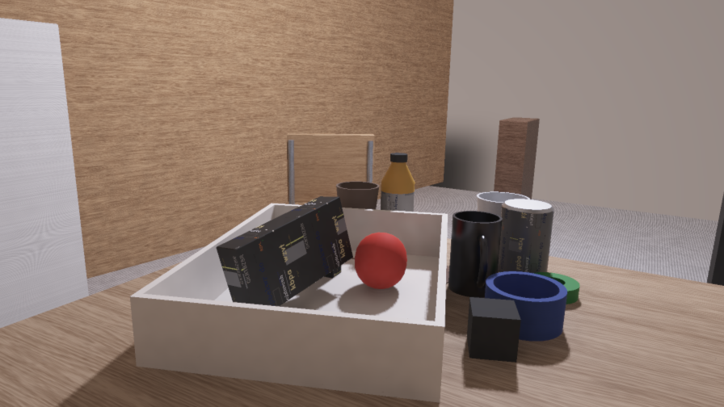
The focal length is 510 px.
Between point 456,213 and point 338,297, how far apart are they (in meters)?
0.200

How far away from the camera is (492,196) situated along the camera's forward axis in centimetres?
87.6

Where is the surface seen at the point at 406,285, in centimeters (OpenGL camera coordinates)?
(6.2, -11.6, -71.3)

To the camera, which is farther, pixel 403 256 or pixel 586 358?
pixel 403 256

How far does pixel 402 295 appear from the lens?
0.677m

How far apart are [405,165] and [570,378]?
46.3 centimetres

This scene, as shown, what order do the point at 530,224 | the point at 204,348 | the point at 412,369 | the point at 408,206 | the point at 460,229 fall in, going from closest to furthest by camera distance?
the point at 412,369 → the point at 204,348 → the point at 460,229 → the point at 530,224 → the point at 408,206

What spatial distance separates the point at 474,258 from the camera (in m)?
0.671

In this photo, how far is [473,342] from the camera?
0.527 meters

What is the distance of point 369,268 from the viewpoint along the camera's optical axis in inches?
26.09

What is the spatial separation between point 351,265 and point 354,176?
1.701 metres

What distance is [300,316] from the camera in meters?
0.461

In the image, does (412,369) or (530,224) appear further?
(530,224)

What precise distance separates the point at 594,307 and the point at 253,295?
0.438m

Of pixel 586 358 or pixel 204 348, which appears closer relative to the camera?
pixel 204 348

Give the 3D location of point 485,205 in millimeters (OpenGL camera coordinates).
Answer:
(199, -3, -817)

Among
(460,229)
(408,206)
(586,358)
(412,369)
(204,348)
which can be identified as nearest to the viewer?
(412,369)

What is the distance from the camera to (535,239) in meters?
0.723

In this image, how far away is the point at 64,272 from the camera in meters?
2.391

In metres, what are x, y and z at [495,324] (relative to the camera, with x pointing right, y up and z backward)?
(0.137, -0.124, -0.519)

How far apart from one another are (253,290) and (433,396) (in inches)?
9.11

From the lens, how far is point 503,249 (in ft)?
2.465

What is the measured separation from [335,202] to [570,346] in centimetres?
32.9
